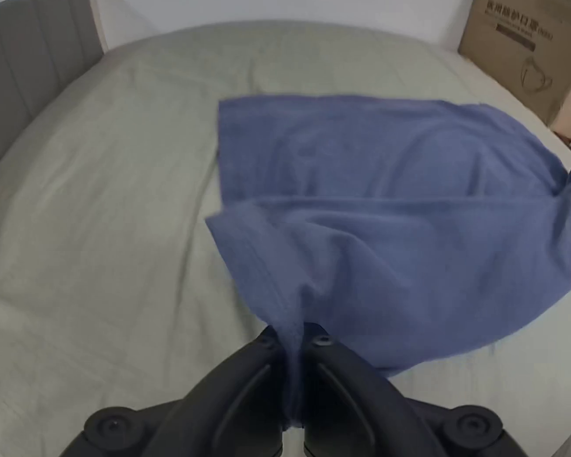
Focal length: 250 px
camera depth of point (378, 144)	26.1 centimeters
straight-line distance point (125, 82) to point (499, 278)	65.5 centimeters
depth reading for point (325, 208)	19.9 centimeters
distance from camera to point (179, 64)	41.2 centimeters
point (501, 309) distance to camera	14.8 centimeters
closest between point (507, 193) and point (125, 82)	Point (507, 193)
point (499, 278) depth from viewpoint	16.4 centimeters
